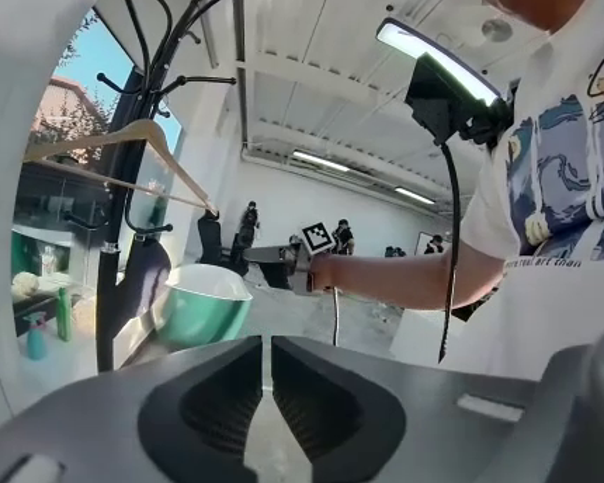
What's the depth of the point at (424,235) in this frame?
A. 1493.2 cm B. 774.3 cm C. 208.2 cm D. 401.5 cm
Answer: D
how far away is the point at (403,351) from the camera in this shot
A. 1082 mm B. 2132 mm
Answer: B
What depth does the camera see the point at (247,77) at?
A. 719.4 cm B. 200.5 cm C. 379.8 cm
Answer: B
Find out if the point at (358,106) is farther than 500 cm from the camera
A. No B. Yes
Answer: A
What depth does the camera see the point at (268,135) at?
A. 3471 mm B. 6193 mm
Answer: A
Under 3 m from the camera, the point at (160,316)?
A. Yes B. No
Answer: A
